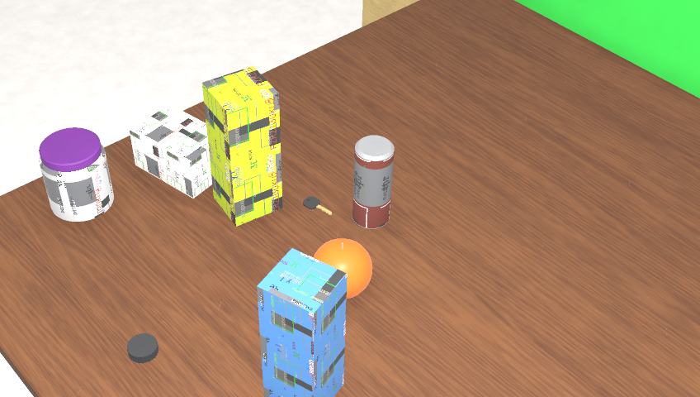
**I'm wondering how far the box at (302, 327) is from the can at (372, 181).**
Approx. 0.33 m.

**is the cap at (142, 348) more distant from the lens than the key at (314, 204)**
No.

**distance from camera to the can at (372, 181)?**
Approx. 1.25 m.

